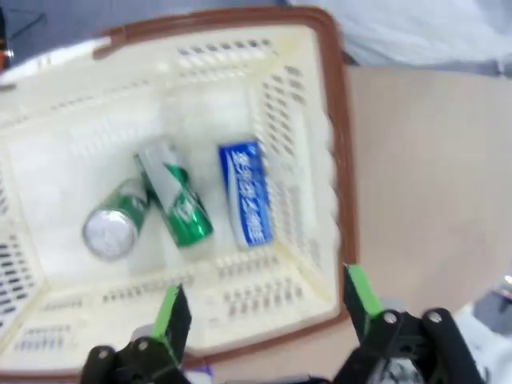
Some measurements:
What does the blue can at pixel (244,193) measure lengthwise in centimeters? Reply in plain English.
End to end, the blue can at pixel (244,193) spans about 12.6 centimeters.
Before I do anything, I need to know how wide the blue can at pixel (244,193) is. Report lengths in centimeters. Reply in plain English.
The span of the blue can at pixel (244,193) from edge to edge is 4.8 centimeters.
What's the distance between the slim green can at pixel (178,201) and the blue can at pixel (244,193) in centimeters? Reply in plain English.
Between the slim green can at pixel (178,201) and the blue can at pixel (244,193), the distance is 7.7 centimeters.
